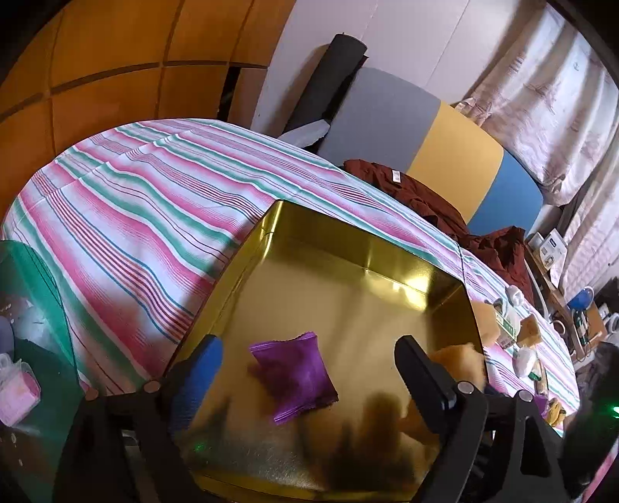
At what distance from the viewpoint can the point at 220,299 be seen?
0.185 metres

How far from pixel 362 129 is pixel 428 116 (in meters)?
0.303

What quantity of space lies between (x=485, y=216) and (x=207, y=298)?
1.174m

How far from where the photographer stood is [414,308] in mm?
285

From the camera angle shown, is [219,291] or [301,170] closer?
[219,291]

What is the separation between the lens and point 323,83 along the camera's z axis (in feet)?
2.952

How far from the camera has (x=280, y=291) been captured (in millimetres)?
236

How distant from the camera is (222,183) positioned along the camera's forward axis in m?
0.341

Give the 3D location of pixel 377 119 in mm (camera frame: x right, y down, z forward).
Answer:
(282, -556, 860)

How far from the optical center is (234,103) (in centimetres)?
93.2

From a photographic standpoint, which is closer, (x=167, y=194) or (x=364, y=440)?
(x=364, y=440)

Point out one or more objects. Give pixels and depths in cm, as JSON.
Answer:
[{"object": "purple packet", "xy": [293, 378], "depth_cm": 14.7}]

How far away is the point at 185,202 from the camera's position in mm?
285

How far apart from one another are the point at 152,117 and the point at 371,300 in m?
0.823

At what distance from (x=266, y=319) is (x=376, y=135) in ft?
3.057

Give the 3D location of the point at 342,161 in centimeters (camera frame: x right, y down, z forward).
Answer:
(14.1, -38.9, 97.0)

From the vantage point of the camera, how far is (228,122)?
98.7 cm
